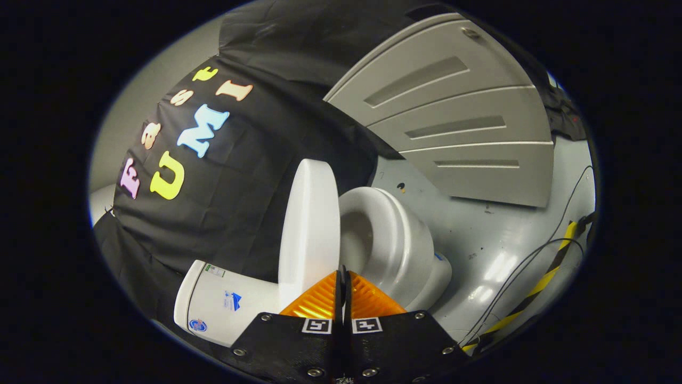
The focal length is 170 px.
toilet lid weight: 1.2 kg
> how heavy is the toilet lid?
1.2 kg
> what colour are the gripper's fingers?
orange
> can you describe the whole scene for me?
a gripper with orange fingers is reaching toward a white toilet, seen through a round fisheye view. black cloth hangs behind it with colourful letters on it, and there's a grey unit with long recessed slots off to the right. the floor is light grey, with some cables and black and yellow striped tape.
> What's the distance to the tank seen at (221, 304) from the camera position in millimetres? A rough figure will do. Just the number.
267
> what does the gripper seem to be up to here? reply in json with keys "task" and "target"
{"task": "opening or closing the toilet lid", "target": "toilet lid"}
